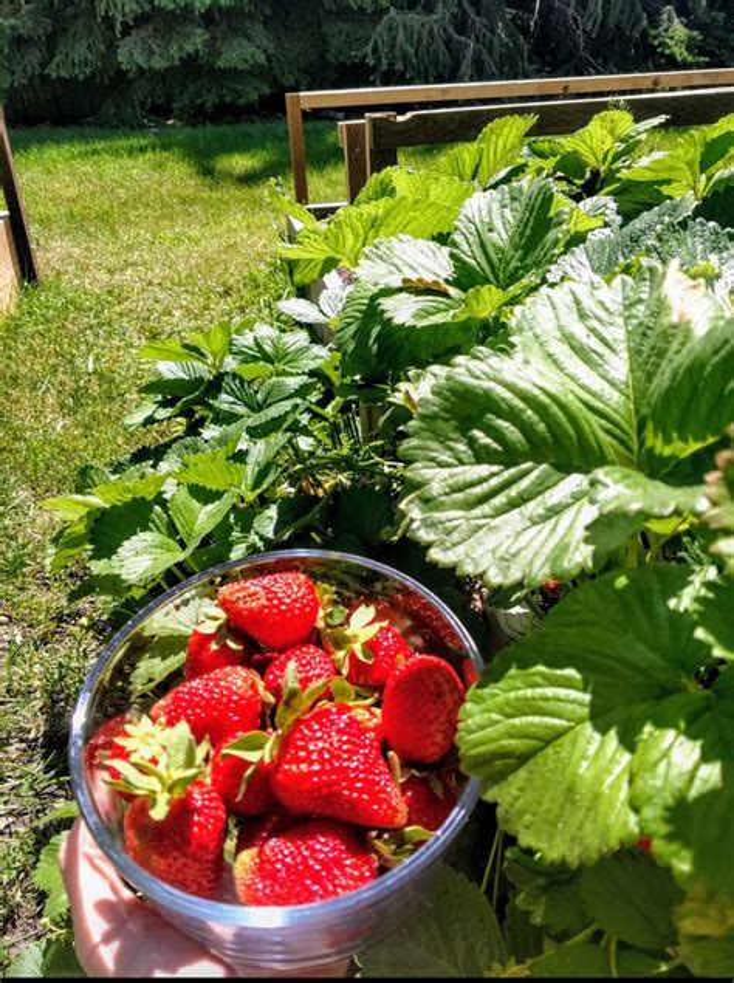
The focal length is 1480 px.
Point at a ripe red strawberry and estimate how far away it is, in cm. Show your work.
Position in the image: (304, 864)
Endpoints: (234, 880), (372, 852)
Apparent span = √((372 − 234)² + (880 − 852)²) = 141 px
True span ≈ 3.8 cm
Distance = focal length × true span ÷ apparent span = 1480 × 3.8 ÷ 141 = 39.9 cm
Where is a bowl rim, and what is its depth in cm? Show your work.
Position in the image: (233, 909)
Endpoints: (183, 915), (378, 562)
Apparent span = √((378 − 183)² + (915 − 562)²) = 403 px
True span ≈ 10.6 cm
Distance = focal length × true span ÷ apparent span = 1480 × 10.6 ÷ 403 = 38.9 cm
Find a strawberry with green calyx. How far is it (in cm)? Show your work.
Position in the image: (175, 816)
Endpoints: (169, 729), (189, 892)
Apparent span = √((189 − 169)² + (892 − 729)²) = 164 px
True span ≈ 4.5 cm
Distance = focal length × true span ÷ apparent span = 1480 × 4.5 ÷ 164 = 40.6 cm
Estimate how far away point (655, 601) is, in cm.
38.7
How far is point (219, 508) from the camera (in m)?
0.565
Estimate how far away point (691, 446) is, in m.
0.389
